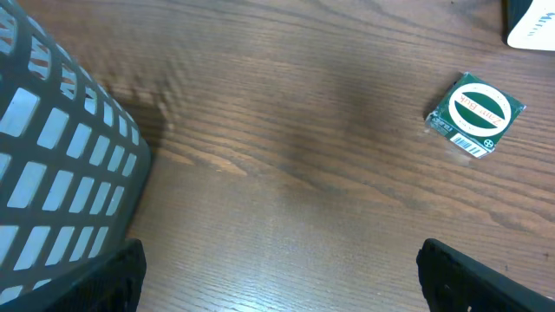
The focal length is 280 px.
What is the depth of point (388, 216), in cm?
27.7
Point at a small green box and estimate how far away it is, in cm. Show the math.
Location: (477, 112)
Edges: (447, 94), (503, 134)
Size in pixels = sqrt((503 - 447)**2 + (134 - 94)**2) = 69 px
Actual size ~ 6.3 cm
Depth = focal length * actual size / size in pixels = 280 * 6.3 / 69 = 25.6 cm
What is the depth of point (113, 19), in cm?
38.4
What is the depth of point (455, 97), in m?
0.280
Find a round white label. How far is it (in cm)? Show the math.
Location: (479, 87)
Edges: (452, 96), (508, 124)
Size in pixels = sqrt((508 - 452)**2 + (124 - 96)**2) = 63 px
Actual size ~ 5.7 cm
Depth = focal length * actual size / size in pixels = 280 * 5.7 / 63 = 25.3 cm
